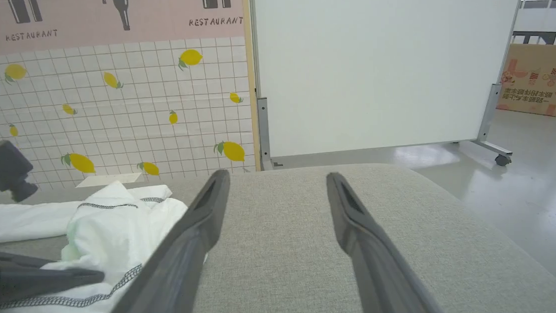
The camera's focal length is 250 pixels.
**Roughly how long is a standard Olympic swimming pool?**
An Olympic swimming pool is 50 metres long.

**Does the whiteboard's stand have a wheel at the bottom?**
Yes, it does.

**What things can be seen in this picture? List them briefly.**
Gripper fingers, white cloth, table, patterned panel, white board on a stand, cardboard box

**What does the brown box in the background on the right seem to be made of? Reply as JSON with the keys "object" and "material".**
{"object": "brown box", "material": "cardboard"}

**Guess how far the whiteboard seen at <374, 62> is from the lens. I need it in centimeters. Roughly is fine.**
109

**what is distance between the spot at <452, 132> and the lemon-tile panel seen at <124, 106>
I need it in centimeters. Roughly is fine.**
152

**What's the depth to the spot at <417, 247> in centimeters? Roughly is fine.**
29

